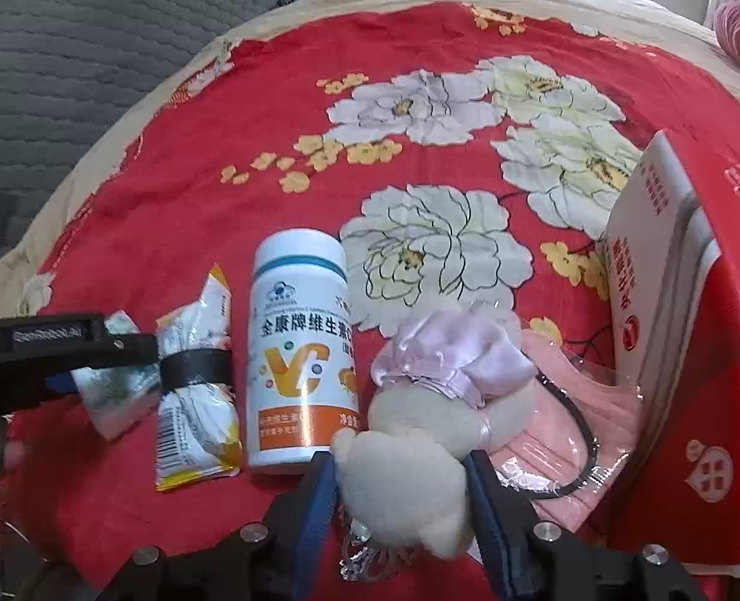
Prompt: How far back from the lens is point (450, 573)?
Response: It's 110 millimeters away.

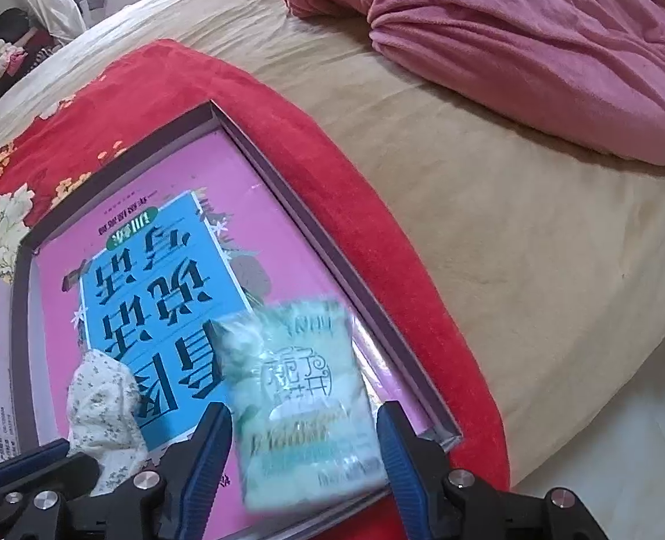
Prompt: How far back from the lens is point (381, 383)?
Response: It's 160 millimeters away.

